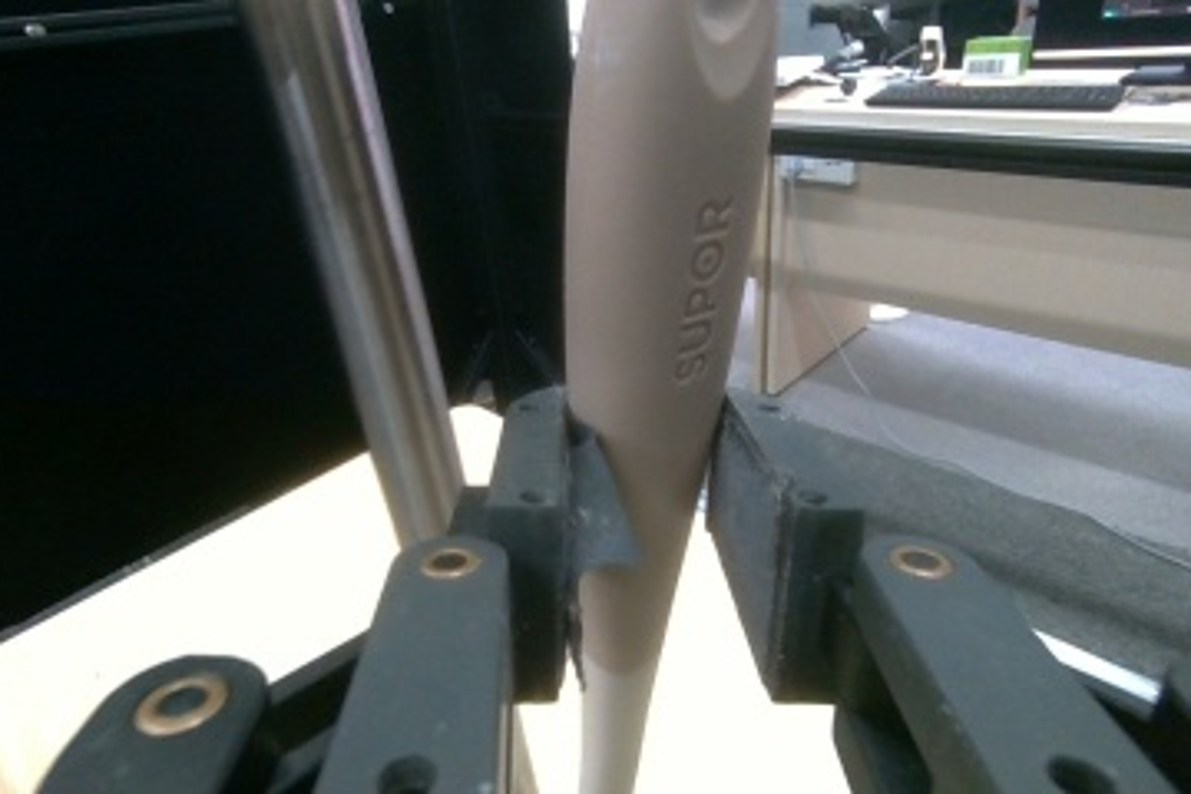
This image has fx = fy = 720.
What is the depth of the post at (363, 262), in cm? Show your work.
Physical span ≈ 1.8 cm
Endpoints: (322, 274), (411, 249)
Span in the image = sqrt((411 - 322)^2 + (274 - 249)^2) = 92 px
Depth = focal length * physical span / span in the image = 720 * 1.8 / 92 = 14.1 cm
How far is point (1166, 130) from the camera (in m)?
0.922
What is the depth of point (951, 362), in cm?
212.8
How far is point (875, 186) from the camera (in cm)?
159.0
